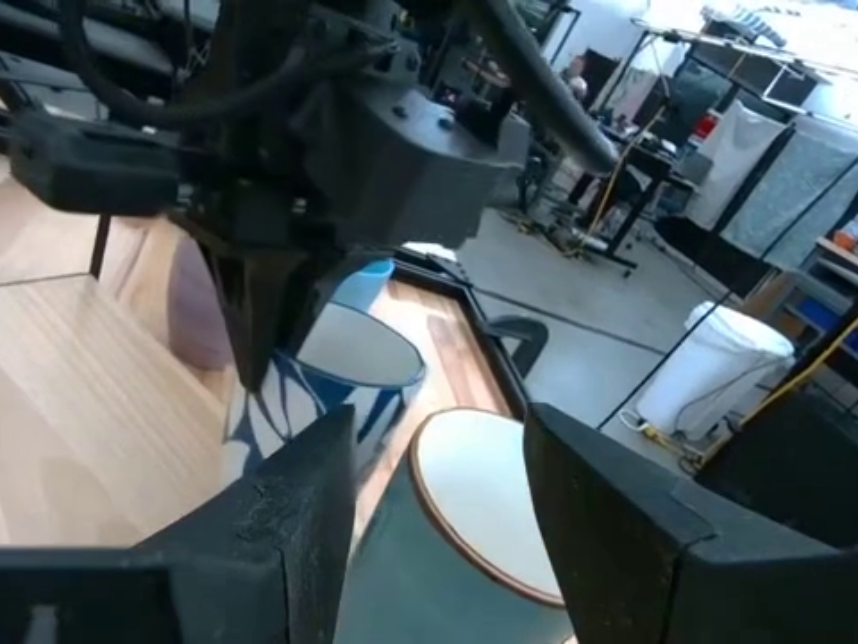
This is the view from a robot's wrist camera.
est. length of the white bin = 2 ft
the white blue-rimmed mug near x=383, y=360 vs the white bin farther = the white bin
